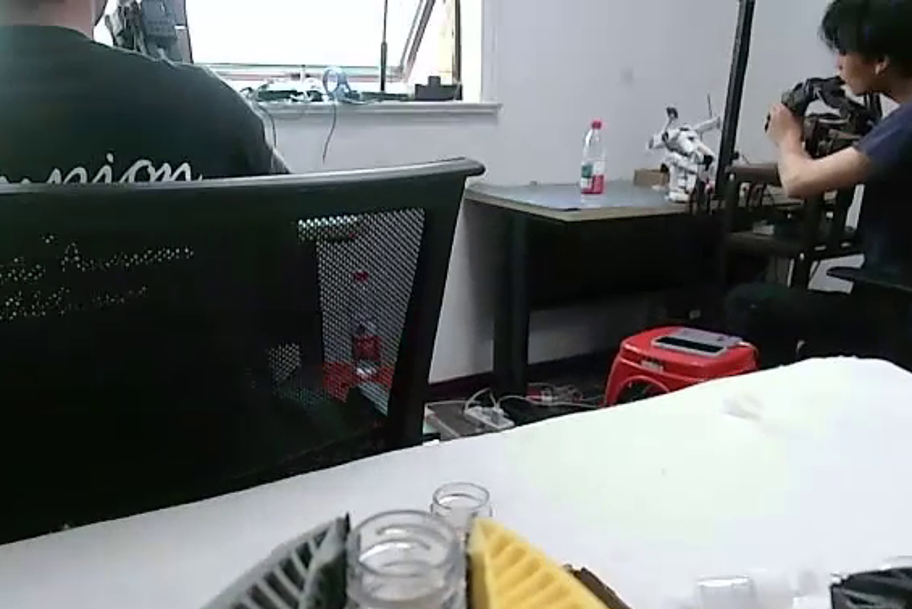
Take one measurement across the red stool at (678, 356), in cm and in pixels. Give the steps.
True size: about 34.0 cm
Edge pixels: (610, 373), (743, 341)
Size in the image = sqrt((743 - 610)^2 + (373 - 341)^2) = 137 px
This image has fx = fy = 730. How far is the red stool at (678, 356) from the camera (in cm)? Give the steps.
Distance = focal length * true size / size in the image = 730 * 34.0 / 137 = 181.2 cm
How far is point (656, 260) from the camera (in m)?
2.49
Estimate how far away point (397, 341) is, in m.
0.71
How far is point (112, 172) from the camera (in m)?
0.69
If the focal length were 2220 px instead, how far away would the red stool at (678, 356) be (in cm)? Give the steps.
Distance = focal length * true size / size in the image = 2220 * 34.0 / 137 = 550.9 cm
